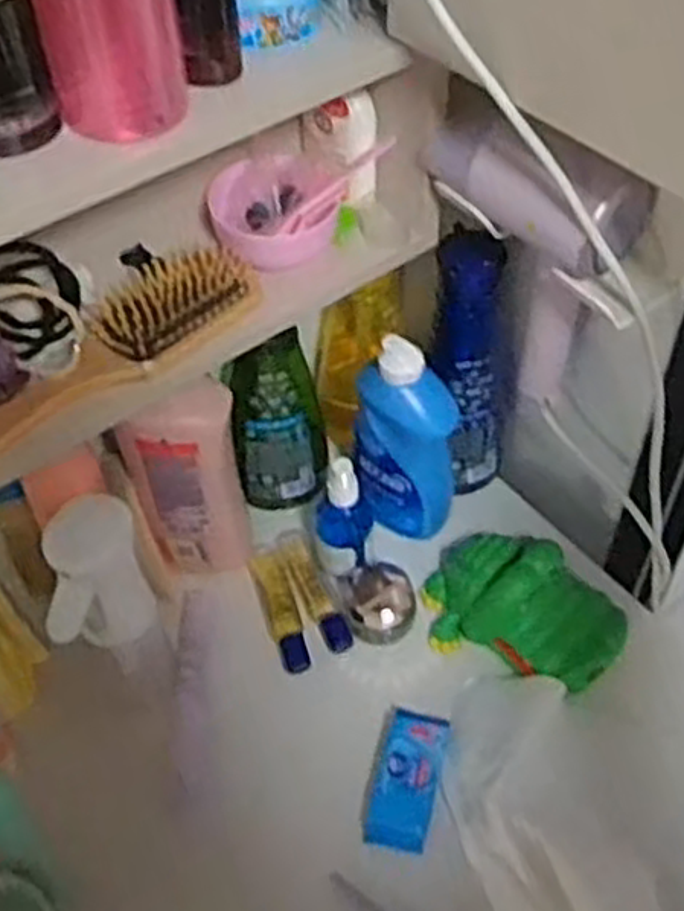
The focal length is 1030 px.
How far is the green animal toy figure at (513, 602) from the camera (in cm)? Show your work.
Edge pixels: (428, 575), (626, 643)
True span ≈ 15.3 cm
Span in pixels = √((626 - 428)² + (643 - 575)²) = 209 px
Distance = focal length · true span / span in pixels = 1030 · 15.3 / 209 = 75.4 cm
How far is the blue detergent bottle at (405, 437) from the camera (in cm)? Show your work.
Edge pixels: (410, 341), (400, 536)
True span ≈ 14.7 cm
Span in pixels = √((410 - 400)² + (536 - 341)²) = 195 px
Distance = focal length · true span / span in pixels = 1030 · 14.7 / 195 = 77.6 cm
